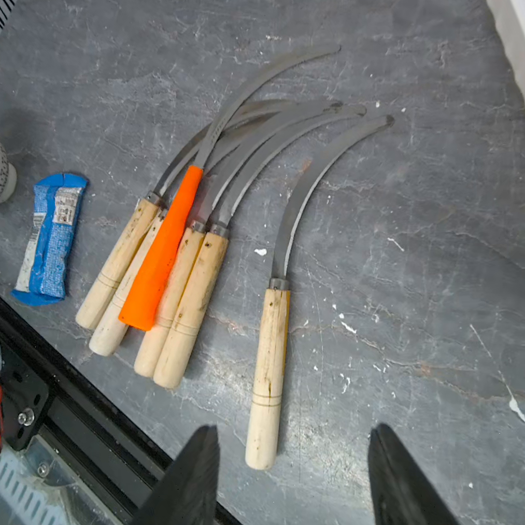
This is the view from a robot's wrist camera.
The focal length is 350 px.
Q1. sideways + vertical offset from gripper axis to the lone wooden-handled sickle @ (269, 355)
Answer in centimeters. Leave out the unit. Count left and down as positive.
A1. 2.2, 10.6

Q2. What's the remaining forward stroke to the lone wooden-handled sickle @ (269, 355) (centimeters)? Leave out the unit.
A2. 14.7

